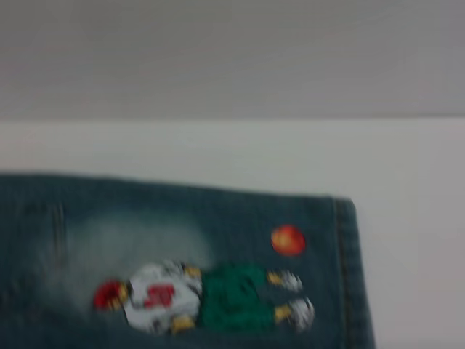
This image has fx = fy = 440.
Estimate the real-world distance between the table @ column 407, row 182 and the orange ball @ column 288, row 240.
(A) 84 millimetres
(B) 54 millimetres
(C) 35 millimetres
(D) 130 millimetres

(D)

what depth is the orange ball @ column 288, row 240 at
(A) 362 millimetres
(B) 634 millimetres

(A)

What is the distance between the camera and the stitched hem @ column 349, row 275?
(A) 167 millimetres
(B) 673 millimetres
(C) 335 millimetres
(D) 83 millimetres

(C)

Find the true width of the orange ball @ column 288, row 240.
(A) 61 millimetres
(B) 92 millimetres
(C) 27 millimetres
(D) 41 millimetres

(C)

